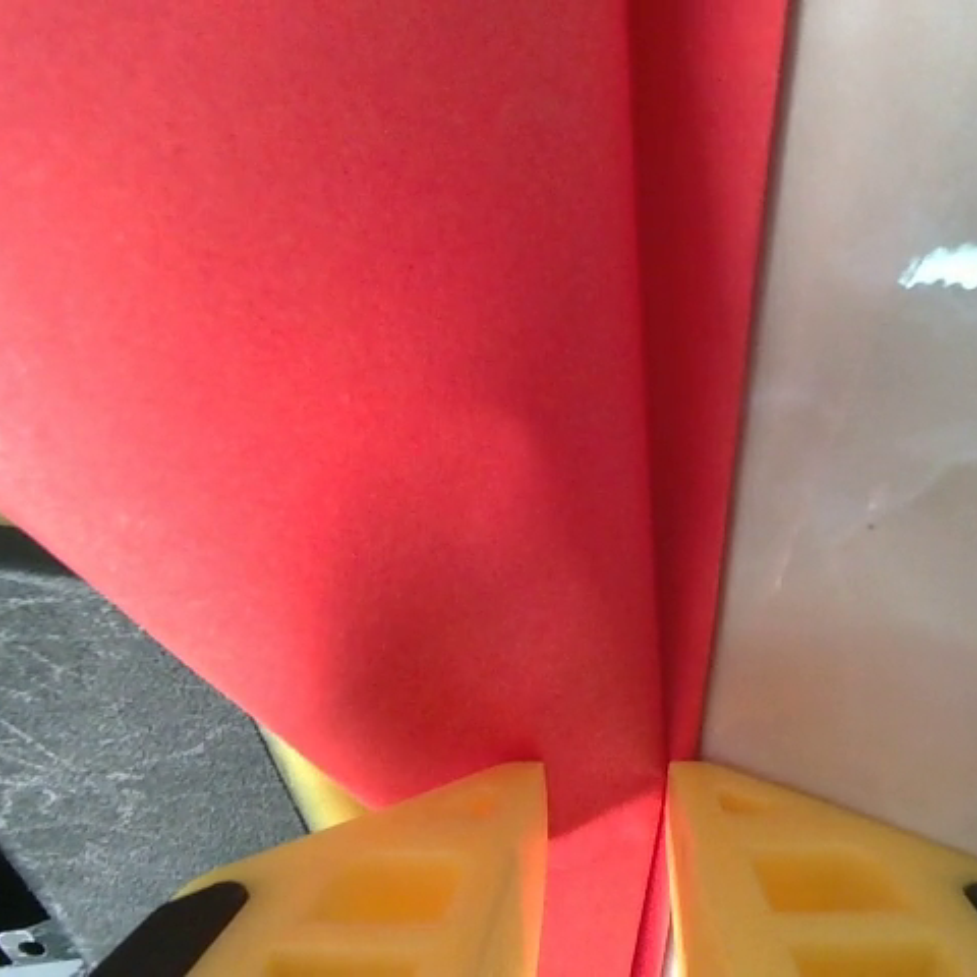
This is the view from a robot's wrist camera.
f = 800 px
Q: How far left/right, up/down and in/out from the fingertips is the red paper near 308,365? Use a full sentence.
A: I can touch the red paper near 308,365 with my fingertips by moving 1.1 inches to the left, 2.0 inches up and 0.0 inches forward.
